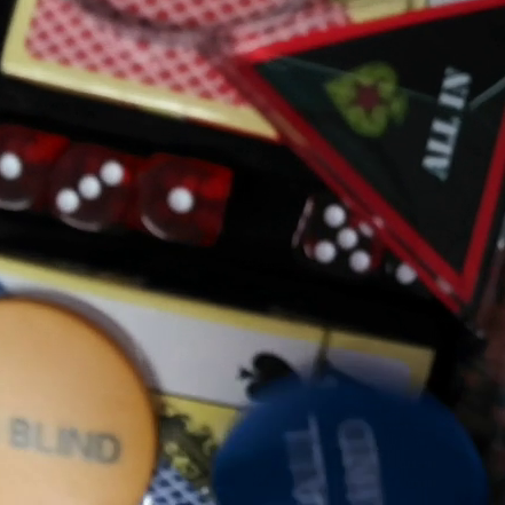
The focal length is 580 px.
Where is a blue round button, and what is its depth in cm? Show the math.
Position in the image: (330, 441)
Edges: (227, 438), (470, 438)
Apparent size = 470 - 227 = 243 px
Actual size ≈ 3.8 cm
Depth = focal length · actual size / apparent size = 580 · 3.8 / 243 = 9.1 cm
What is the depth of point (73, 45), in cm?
9.4
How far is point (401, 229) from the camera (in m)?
0.101
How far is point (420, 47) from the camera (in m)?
0.098
